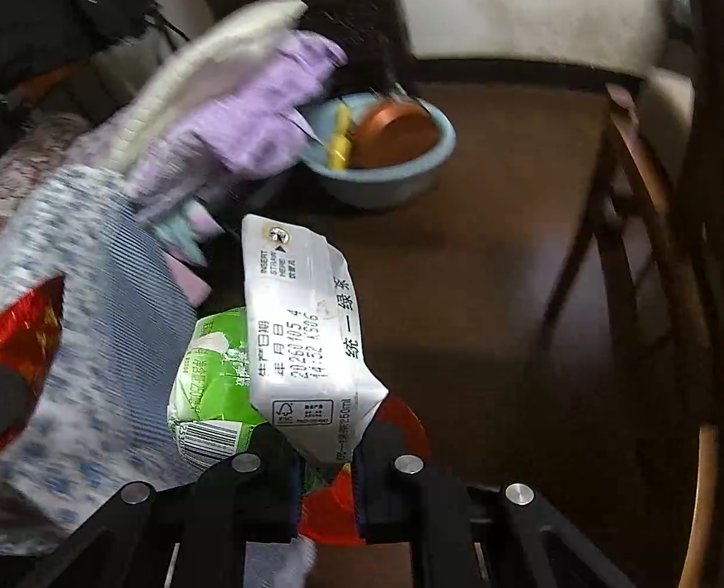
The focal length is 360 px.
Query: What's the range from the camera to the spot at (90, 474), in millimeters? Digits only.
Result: 180
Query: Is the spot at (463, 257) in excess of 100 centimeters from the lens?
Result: Nope
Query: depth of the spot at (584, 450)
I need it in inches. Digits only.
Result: 19.2
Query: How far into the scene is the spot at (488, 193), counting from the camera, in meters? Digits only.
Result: 0.850
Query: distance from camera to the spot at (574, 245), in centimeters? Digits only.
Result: 51.1
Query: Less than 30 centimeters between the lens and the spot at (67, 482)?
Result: Yep
